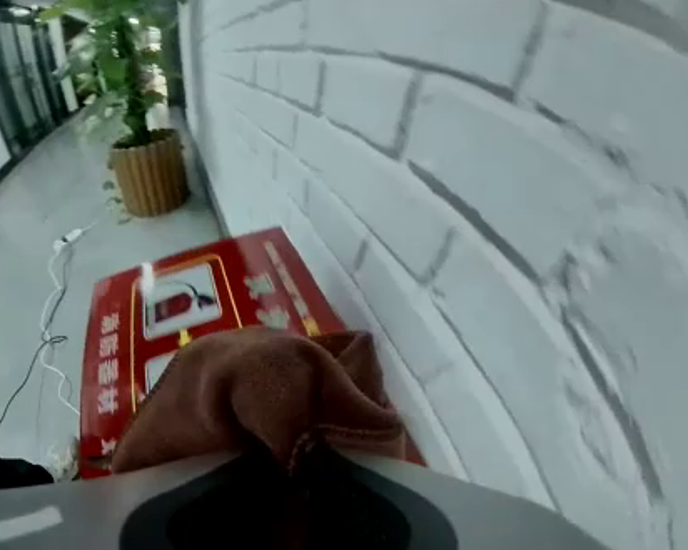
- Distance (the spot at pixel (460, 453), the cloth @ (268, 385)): 17 cm
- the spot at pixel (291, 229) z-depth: 38 cm
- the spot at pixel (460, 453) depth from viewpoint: 16 cm
